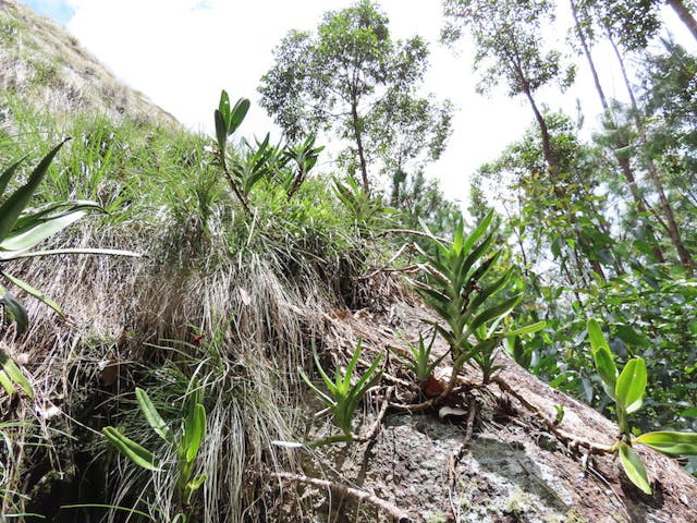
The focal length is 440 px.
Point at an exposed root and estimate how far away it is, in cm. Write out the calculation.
Position in the image: (552, 423)
Edges: (491, 380), (610, 453)
Size in the image = √((610 − 491)² + (453 − 380)²) = 140 px
Real size ≈ 29.2 cm
Distance = focal length × real size / size in the image = 440 × 29.2 / 140 = 91.8 cm
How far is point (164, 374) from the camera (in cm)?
110.0
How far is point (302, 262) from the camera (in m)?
1.394
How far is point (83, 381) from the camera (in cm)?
108.8
